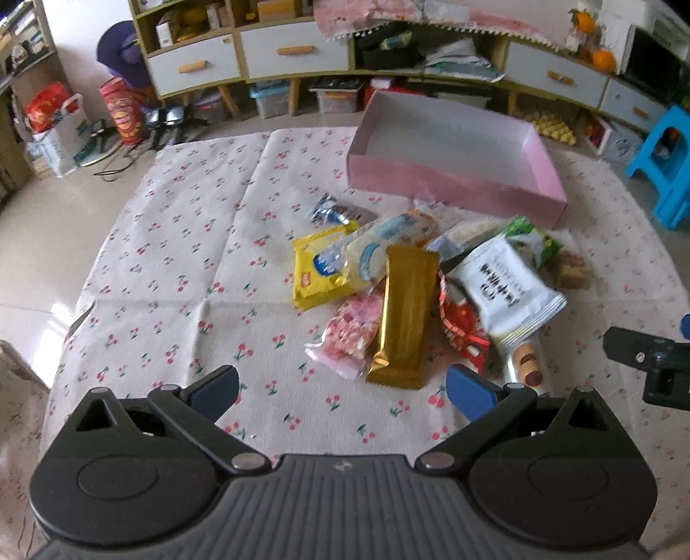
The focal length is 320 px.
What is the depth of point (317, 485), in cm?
5.2
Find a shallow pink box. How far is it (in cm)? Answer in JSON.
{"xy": [439, 150], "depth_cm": 34.0}
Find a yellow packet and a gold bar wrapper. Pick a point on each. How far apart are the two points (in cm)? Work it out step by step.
Yellow packet: pixel (312, 288), depth ≈ 21.5 cm
Gold bar wrapper: pixel (413, 269), depth ≈ 20.1 cm
Difference in the image plane ≈ 6.6 cm
Depth difference = 21.5 − 20.1 = 1.4 cm
Straight-line distance = √(difference in the image plane² + depth difference²) = √(6.6² + 1.4²) = 6.7 cm
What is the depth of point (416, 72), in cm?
76.4
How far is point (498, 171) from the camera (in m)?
0.32
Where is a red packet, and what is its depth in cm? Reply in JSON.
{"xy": [461, 323], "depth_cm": 19.6}
